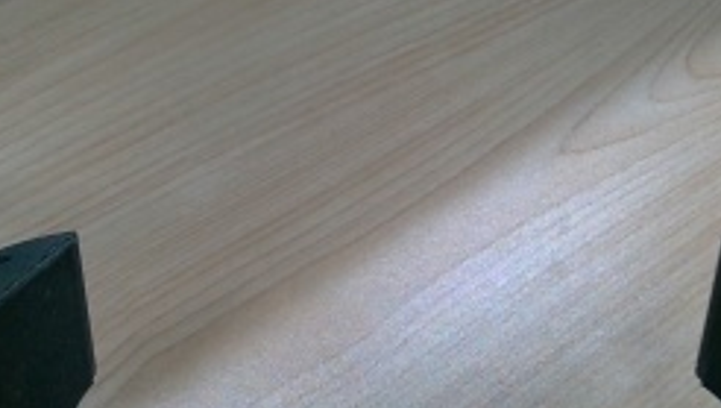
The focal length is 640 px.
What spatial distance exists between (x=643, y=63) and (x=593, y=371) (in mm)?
96

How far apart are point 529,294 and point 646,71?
80 mm

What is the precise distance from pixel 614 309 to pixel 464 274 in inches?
1.19

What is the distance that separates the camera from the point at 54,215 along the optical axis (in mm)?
157

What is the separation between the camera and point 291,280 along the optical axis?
0.457ft

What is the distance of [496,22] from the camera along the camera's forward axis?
0.640ft

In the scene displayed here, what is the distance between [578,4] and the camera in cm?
19.7

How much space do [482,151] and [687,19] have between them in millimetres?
80

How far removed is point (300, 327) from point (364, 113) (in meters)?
0.067

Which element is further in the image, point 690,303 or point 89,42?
point 89,42

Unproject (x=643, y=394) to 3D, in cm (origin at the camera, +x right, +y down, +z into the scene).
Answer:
(5.1, 3.5, 11.7)

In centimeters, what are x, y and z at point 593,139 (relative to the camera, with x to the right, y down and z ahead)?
(5.7, -1.6, 16.0)

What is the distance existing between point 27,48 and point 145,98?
5.6 centimetres

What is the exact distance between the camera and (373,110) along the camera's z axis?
6.83 inches

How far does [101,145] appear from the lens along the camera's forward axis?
0.569ft

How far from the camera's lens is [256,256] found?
0.474 ft

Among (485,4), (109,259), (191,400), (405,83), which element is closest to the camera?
(191,400)

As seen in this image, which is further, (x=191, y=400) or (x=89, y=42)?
(x=89, y=42)

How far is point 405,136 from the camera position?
0.166 m

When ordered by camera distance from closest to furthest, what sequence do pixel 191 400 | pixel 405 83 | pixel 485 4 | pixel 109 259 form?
pixel 191 400 < pixel 109 259 < pixel 405 83 < pixel 485 4

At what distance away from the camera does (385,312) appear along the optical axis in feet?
0.435

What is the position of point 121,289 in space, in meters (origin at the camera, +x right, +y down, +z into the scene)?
(-0.054, 0.019, 0.141)

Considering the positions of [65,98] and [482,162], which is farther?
[65,98]
